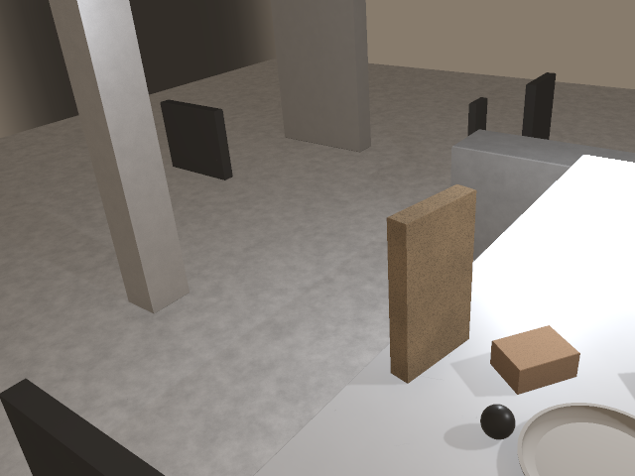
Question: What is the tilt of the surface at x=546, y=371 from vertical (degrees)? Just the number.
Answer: 0

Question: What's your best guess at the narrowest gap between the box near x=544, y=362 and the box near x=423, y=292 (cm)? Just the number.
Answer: 5.4

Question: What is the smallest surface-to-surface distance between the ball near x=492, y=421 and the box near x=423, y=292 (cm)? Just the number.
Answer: 11.4

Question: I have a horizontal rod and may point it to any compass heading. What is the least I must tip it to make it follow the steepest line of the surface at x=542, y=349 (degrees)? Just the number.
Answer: 0

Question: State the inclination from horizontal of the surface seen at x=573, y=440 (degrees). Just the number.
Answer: 0

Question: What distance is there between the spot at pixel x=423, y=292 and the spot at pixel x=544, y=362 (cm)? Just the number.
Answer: 17.7

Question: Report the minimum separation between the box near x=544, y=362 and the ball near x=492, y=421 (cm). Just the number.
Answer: 5.5

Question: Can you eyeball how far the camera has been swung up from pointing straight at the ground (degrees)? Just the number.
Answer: 62

